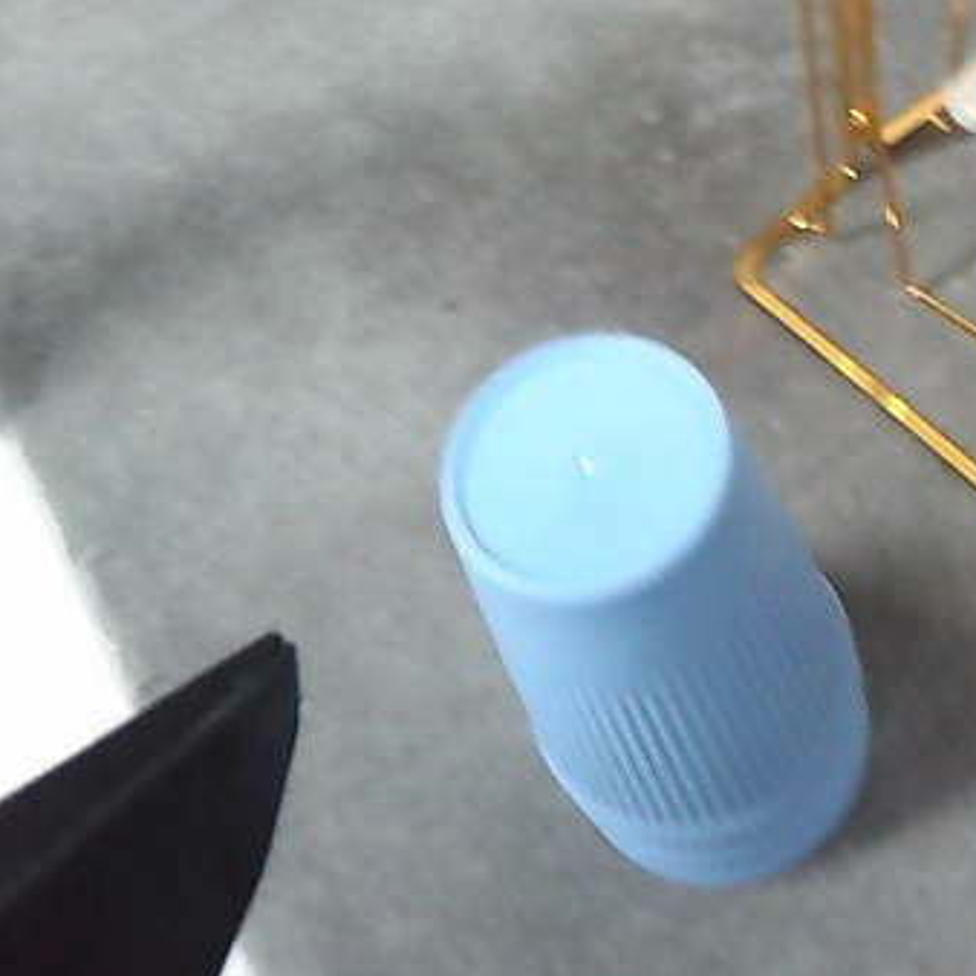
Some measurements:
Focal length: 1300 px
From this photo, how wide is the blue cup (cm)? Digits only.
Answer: 6.9
